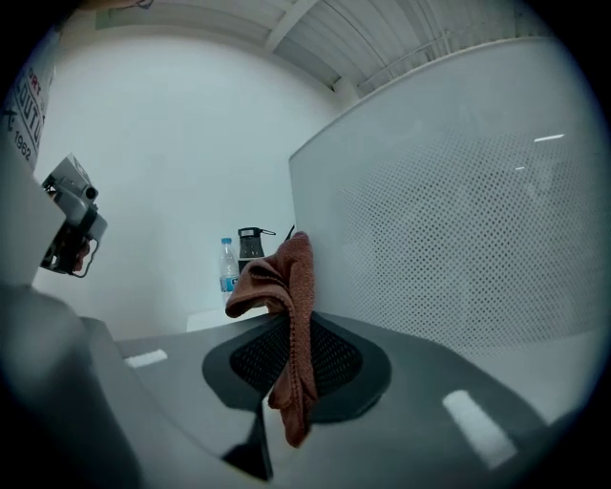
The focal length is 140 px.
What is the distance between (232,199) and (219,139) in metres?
0.281

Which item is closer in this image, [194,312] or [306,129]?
[194,312]

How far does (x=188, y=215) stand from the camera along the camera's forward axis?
404mm

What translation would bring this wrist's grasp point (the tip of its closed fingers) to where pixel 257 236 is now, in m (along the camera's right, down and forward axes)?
(-0.142, -0.071, 0.343)

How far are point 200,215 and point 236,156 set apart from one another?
11.67 inches

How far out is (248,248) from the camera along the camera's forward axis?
1.419ft

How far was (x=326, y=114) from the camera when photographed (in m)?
1.041

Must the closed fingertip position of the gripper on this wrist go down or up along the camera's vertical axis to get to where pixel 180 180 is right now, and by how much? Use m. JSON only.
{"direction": "up", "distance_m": 0.269}

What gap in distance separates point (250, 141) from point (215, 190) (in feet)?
1.009

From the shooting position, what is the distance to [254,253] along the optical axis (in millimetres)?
433

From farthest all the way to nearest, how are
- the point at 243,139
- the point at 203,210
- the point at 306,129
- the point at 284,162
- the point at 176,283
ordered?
the point at 306,129
the point at 284,162
the point at 243,139
the point at 203,210
the point at 176,283

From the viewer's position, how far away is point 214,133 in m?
0.468

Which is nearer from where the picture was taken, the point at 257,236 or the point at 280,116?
the point at 257,236

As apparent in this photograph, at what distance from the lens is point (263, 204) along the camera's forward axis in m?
0.587

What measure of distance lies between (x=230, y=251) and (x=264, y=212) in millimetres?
224

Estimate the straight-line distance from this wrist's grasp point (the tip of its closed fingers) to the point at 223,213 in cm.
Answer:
49.7

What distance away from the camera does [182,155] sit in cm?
39.1

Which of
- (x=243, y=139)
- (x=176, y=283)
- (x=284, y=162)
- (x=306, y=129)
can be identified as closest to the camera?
(x=176, y=283)

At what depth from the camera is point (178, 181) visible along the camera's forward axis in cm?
38.3

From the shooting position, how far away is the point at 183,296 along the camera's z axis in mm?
368

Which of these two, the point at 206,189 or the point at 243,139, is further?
the point at 243,139

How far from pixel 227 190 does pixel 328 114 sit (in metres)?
1.247

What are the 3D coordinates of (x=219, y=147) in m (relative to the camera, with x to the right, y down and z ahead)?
(-0.348, -0.388, 0.482)

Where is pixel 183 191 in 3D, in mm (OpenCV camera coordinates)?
(-411, -173, 396)

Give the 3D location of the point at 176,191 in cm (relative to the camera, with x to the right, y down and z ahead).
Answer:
(-43.2, -17.1, 37.9)

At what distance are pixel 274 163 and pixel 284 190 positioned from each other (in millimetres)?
145
